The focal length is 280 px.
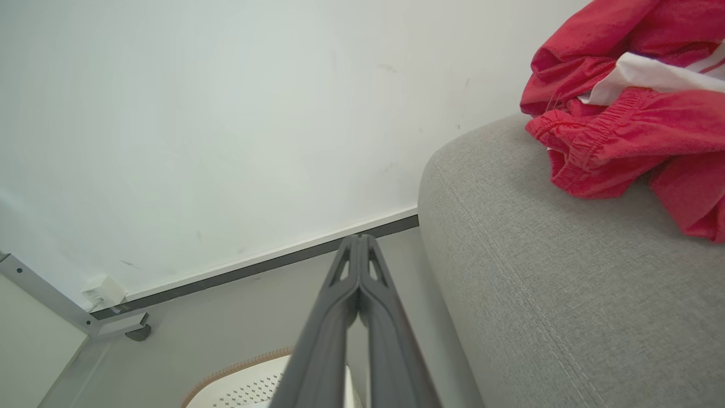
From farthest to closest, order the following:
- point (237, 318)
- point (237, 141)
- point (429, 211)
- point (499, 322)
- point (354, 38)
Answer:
point (237, 318) > point (237, 141) > point (354, 38) > point (429, 211) > point (499, 322)

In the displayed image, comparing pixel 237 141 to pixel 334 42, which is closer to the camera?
pixel 334 42

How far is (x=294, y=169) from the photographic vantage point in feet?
2.304

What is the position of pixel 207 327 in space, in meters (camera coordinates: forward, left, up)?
(0.781, 0.444, -0.290)

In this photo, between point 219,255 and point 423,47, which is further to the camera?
point 219,255

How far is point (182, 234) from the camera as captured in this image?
0.791 metres

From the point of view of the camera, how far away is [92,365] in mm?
780

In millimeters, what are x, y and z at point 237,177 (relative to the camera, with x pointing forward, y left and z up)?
(702, 319, 123)

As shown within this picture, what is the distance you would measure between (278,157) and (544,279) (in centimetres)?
61.8

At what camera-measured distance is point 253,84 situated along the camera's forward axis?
58.3 centimetres

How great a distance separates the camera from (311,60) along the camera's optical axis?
565 millimetres

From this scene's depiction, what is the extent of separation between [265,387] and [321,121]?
55.9 cm

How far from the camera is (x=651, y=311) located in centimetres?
16.3

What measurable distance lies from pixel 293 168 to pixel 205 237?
0.350 m

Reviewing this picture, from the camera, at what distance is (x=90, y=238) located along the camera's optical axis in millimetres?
775

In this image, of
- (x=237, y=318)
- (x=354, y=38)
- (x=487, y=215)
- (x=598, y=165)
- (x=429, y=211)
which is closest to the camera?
(x=598, y=165)

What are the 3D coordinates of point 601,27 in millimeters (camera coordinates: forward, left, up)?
(214, -198, 164)

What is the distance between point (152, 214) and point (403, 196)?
0.694 metres

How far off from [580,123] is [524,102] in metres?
0.118

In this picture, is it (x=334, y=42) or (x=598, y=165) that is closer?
(x=598, y=165)

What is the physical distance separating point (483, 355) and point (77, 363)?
3.540 feet

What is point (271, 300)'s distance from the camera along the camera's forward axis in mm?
787

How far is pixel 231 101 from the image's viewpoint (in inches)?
23.60
